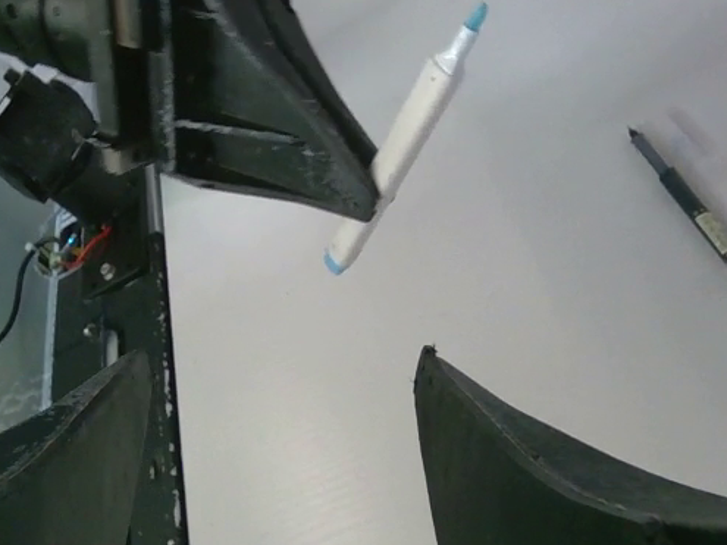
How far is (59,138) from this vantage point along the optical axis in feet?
1.578

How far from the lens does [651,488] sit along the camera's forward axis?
0.262ft

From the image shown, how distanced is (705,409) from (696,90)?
196 mm

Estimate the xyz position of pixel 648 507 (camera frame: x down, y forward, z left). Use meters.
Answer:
(0.025, 0.070, -0.030)

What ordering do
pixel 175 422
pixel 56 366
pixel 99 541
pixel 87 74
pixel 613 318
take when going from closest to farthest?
pixel 99 541
pixel 87 74
pixel 613 318
pixel 175 422
pixel 56 366

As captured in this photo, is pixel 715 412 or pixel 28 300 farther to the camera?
pixel 28 300

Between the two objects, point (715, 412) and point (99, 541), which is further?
point (715, 412)

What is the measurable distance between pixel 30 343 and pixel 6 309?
7.0 centimetres

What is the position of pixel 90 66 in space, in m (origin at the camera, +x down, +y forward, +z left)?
(-0.079, 0.234, 0.105)

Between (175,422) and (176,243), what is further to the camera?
(176,243)

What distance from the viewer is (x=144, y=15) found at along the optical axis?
204 millimetres

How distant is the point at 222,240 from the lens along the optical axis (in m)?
0.505

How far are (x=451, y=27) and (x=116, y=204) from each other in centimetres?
32.5

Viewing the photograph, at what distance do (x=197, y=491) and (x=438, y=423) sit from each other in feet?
1.038

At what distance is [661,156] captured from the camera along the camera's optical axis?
15.25 inches

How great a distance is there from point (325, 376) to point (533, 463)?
1.049 ft

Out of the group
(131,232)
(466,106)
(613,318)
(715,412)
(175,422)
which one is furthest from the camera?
(131,232)

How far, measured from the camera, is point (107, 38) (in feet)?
0.684

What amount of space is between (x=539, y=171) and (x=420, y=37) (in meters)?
0.182

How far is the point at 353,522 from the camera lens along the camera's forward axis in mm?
347

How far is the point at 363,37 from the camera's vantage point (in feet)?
1.834

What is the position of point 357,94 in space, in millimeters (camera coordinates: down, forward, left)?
(-145, 526, 7)

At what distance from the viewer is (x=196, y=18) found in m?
0.213
